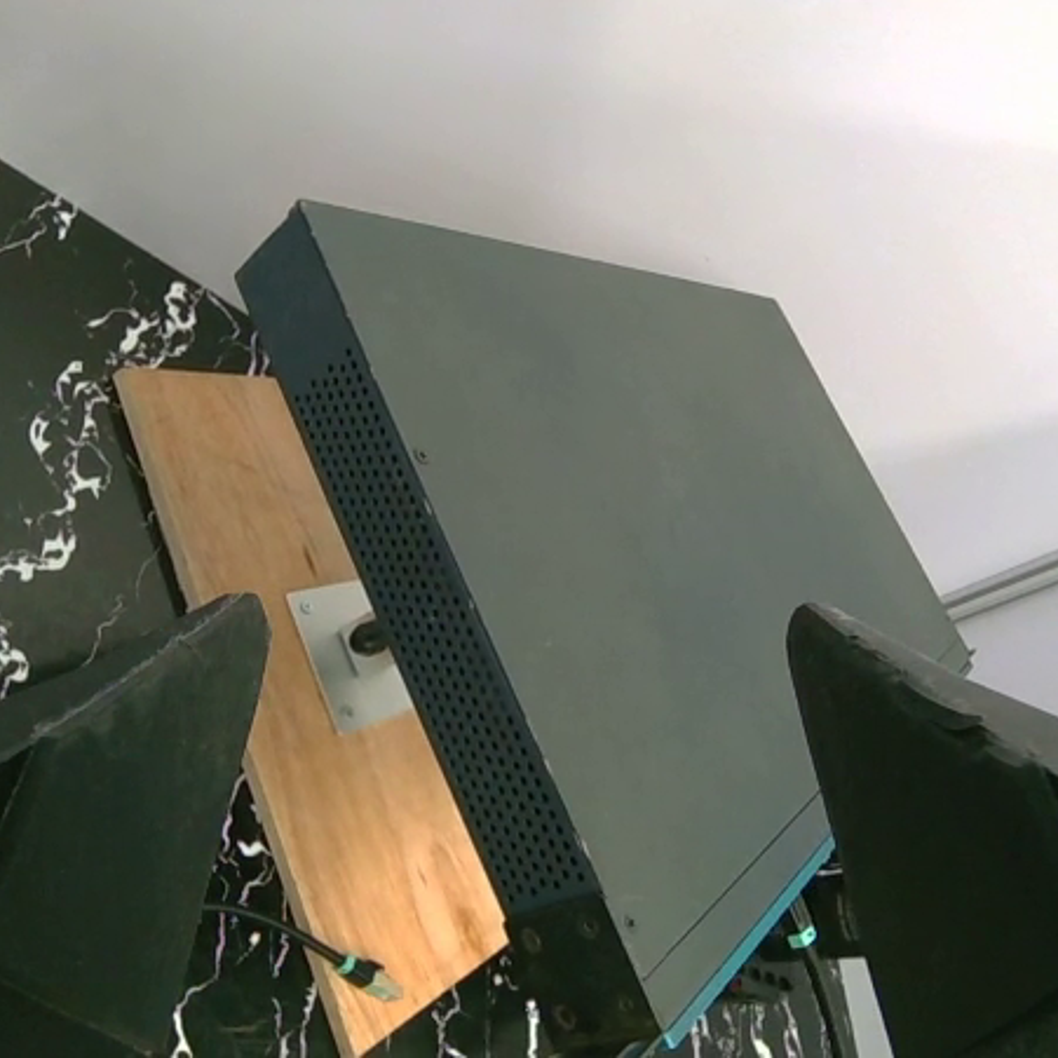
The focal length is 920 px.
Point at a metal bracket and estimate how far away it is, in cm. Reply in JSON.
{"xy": [364, 693], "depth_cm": 62.0}
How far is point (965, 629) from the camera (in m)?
1.086
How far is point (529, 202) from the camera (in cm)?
64.9
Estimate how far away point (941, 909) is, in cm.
9.6
